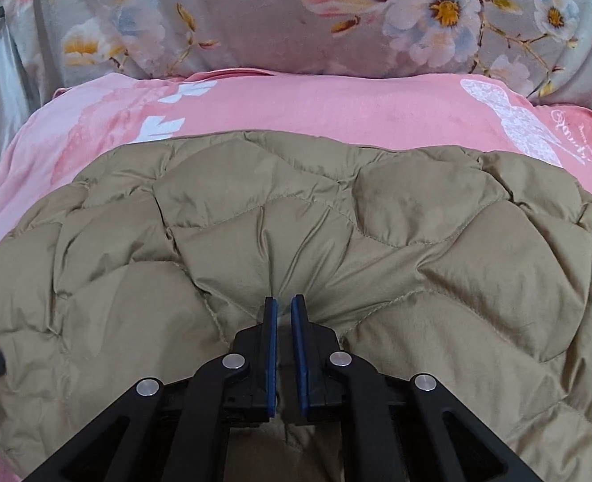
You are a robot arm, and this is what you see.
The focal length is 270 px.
Which would the camera see as farther away: the surface at 209,184 or the surface at 140,270? Answer: the surface at 209,184
Given the pink blanket near 323,105 and the tan quilted puffer jacket near 287,243, return the one closer to the camera. Answer: the tan quilted puffer jacket
Where along the depth axis is the grey floral pillow near 278,7, counting from the camera (m)? Answer: 0.342 m
Guess how far the surface at 345,201 is from the lens. In m, please. Answer: 0.152 m
Please report the distance between the lens and the surface at 266,270. In m, please. Answer: 0.123 m
